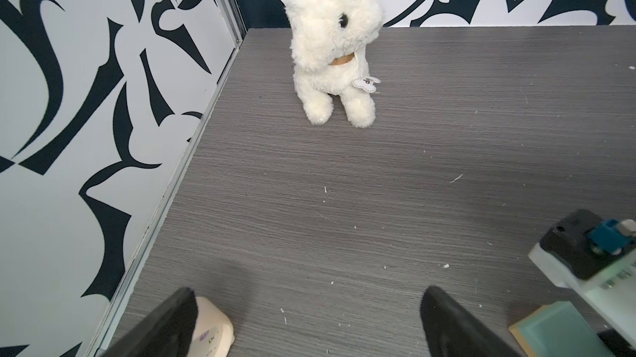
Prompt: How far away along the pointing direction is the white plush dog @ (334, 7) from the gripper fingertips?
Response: 0.234 m

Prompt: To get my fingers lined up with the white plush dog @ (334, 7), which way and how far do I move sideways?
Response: right: 0.032 m

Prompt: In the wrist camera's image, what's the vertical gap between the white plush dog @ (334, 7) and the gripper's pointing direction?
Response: up: 0.117 m

